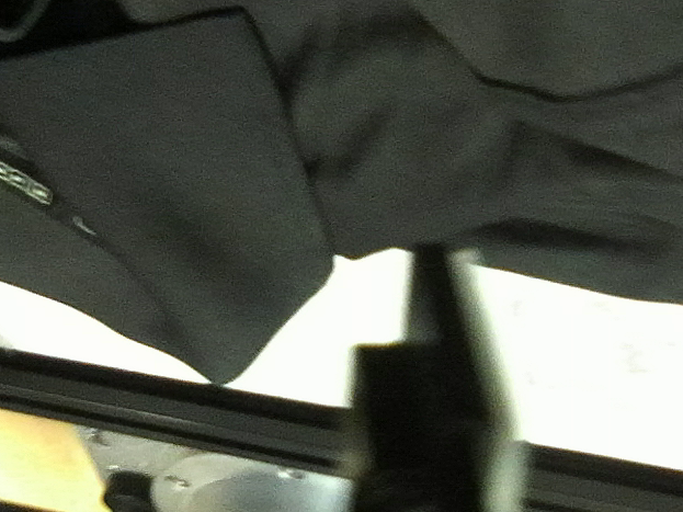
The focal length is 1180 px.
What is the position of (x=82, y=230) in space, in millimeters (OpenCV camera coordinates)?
(-68, -7, 309)

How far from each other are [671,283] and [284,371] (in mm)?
134

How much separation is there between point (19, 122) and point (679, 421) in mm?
202

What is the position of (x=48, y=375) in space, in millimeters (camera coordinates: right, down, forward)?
(-102, 42, 407)

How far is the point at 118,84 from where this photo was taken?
242 mm

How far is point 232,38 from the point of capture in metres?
0.24

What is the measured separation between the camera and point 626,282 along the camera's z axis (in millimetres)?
286

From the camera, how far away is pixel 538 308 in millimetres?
314

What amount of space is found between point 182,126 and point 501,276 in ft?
0.33

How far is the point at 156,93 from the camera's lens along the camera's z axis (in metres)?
0.24

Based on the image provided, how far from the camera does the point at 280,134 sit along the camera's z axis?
251 mm

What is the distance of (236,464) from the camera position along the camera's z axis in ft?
1.40

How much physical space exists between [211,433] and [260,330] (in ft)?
0.39

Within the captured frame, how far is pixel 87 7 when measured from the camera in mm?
242

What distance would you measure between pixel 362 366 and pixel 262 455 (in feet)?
0.97

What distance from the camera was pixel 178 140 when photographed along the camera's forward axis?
0.25 metres

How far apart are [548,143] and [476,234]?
0.154 feet

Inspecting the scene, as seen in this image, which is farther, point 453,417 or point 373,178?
point 373,178

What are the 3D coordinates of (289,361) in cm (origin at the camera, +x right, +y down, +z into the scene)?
(-1.6, 3.3, 36.6)
